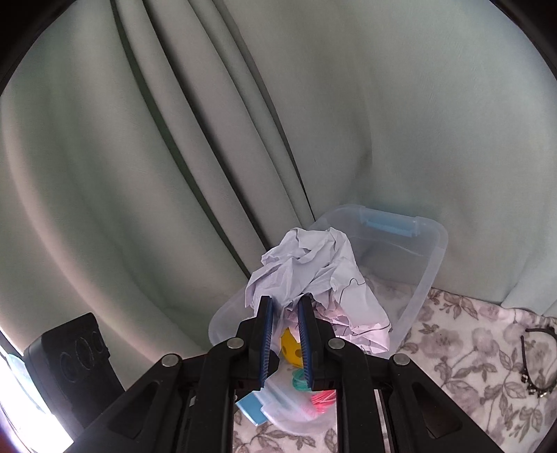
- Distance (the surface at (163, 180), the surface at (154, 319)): 18.6 centimeters.
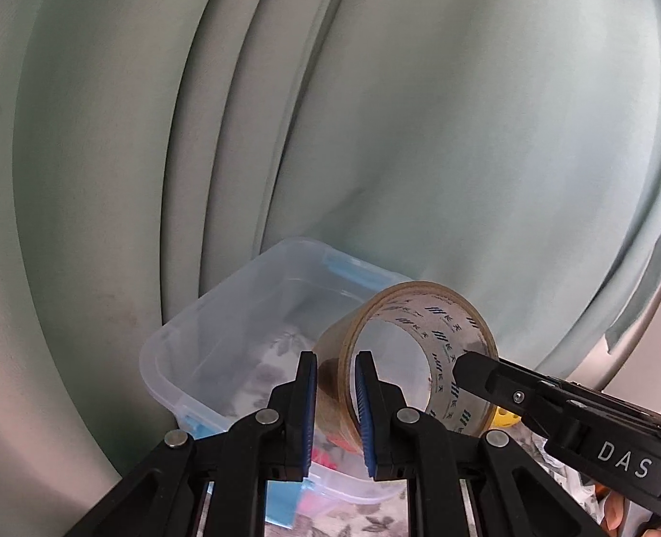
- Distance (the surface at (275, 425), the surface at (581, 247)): 41.5 centimeters.
